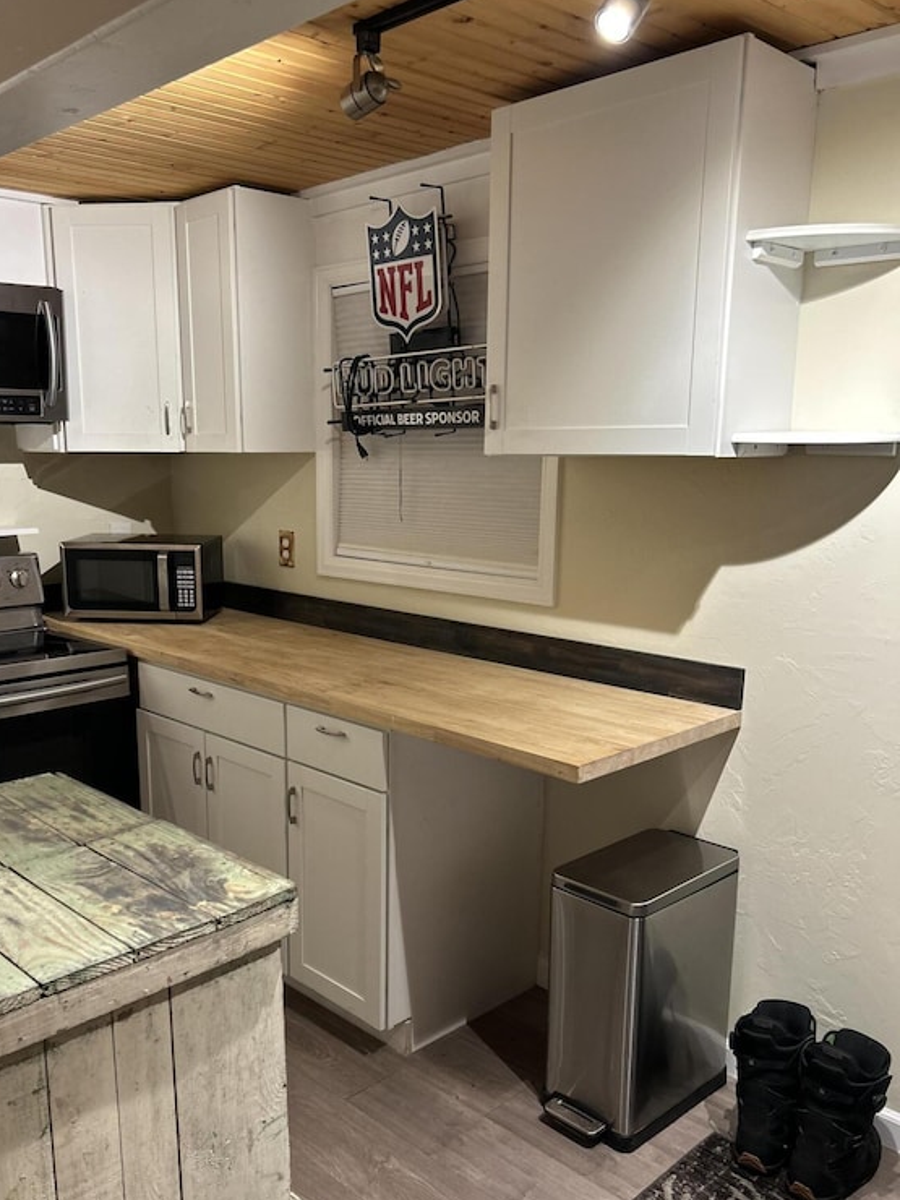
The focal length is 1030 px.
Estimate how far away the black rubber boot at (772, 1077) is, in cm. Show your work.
Edges: (787, 1000), (747, 1171)
Physical size ≈ 37.1 cm
Size in pixels = √((787 - 747)² + (1171 - 1000)²) = 176 px
Distance from the camera = focal length · physical size / size in pixels = 1030 · 37.1 / 176 = 217.1 cm
